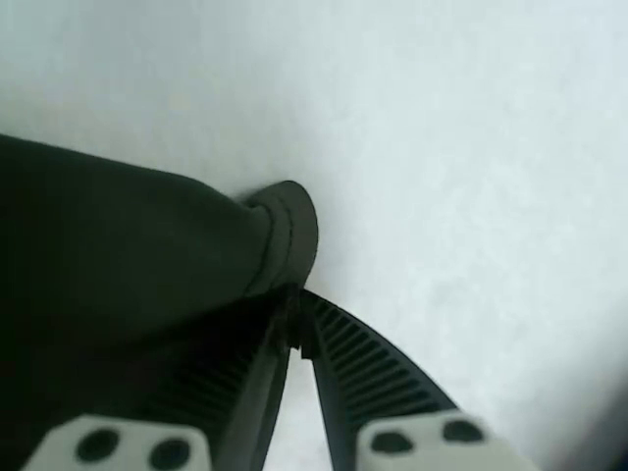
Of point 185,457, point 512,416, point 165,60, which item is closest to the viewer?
point 185,457

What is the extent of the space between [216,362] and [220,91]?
0.209ft

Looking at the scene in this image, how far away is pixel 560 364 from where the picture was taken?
124 millimetres

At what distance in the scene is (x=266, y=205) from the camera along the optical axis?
11.2 centimetres

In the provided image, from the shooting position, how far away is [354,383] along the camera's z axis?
0.091 meters

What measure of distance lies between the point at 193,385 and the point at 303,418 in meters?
0.046

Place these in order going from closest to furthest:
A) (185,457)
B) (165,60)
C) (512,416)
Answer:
(185,457) < (165,60) < (512,416)

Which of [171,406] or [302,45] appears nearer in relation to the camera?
[171,406]

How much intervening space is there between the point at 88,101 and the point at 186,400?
7.4cm

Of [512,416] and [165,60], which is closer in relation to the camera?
[165,60]

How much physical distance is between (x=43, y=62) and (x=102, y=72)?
14mm

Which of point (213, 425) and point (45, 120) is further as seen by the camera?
point (45, 120)

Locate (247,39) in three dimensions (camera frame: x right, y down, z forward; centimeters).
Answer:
(-1.8, -4.7, 10.6)

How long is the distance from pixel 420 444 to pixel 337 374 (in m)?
0.026

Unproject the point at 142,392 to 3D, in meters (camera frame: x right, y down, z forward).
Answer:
(-0.036, 0.031, 0.089)

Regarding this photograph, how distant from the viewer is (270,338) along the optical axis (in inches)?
4.28

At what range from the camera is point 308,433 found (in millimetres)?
127

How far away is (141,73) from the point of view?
106mm

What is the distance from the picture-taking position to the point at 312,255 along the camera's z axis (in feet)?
0.381

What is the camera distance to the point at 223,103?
108 mm

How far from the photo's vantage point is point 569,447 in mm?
130

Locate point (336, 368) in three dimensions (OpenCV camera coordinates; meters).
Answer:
(0.003, 0.029, 0.096)

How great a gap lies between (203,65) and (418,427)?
0.300 feet
